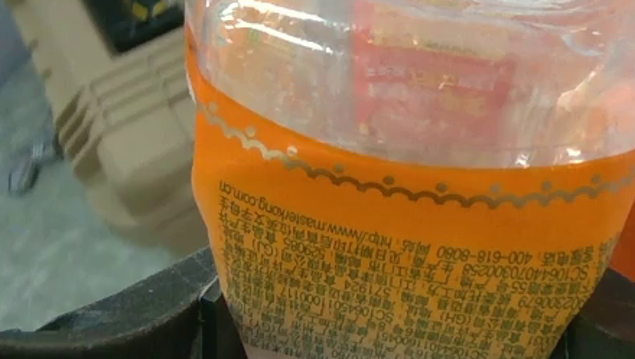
Question: Can you tell me whether the spot at (235, 180) or the spot at (10, 55) is closer to the camera?
Answer: spot at (235, 180)

Question: What's the z-distance of the spot at (247, 245) from the camera, in cm?
Answer: 8.3

Question: The spot at (13, 166) farther than the spot at (575, 137) by, in cm?
Answer: 70.6

Question: Check whether the distance from the camera to the spot at (517, 133) exceeds 15 cm. Reply YES or NO.
Answer: NO

Question: Range to the spot at (212, 277), in cm?
Answer: 9.7

